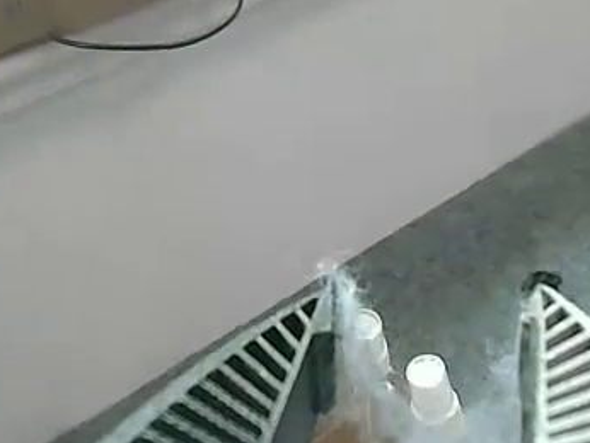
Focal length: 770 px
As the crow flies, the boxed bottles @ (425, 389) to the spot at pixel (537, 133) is 403 mm.
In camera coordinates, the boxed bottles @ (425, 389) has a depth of 328 mm.
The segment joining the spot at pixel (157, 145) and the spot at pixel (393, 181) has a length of 200 mm.
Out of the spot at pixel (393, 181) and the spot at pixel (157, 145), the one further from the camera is the spot at pixel (393, 181).
